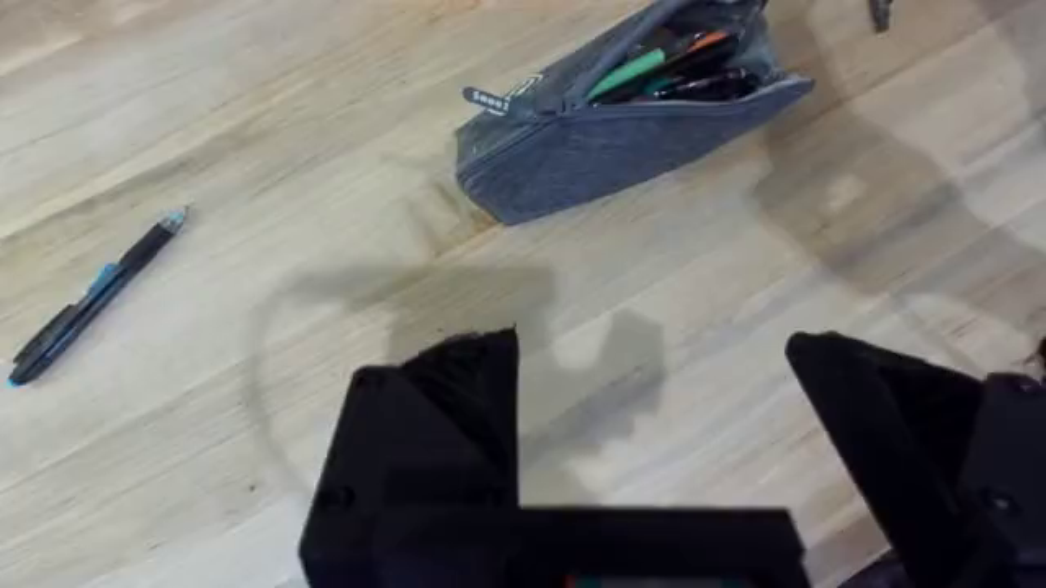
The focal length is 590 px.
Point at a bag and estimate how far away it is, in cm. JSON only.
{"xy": [558, 149], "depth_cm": 35.3}
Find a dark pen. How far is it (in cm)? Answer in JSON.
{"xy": [44, 348], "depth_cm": 36.3}
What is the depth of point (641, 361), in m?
0.428
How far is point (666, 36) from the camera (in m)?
0.397
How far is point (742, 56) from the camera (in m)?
0.415
